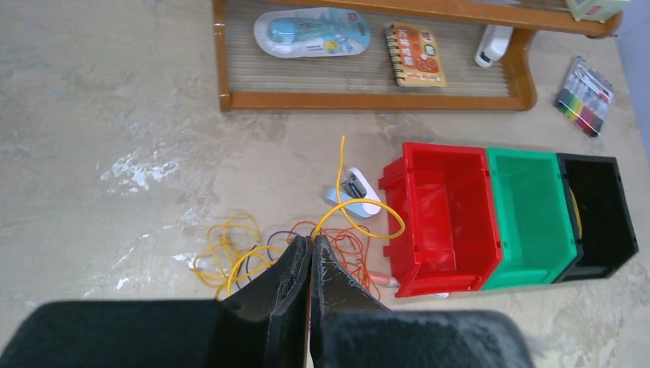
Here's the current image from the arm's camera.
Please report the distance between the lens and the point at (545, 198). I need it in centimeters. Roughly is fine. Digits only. 46
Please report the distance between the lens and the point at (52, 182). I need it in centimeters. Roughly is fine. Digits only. 34
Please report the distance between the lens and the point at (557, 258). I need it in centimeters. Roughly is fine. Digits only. 44
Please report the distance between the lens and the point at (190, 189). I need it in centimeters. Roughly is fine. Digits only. 38
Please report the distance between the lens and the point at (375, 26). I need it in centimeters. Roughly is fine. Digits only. 50
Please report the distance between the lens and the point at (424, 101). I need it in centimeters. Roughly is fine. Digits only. 48
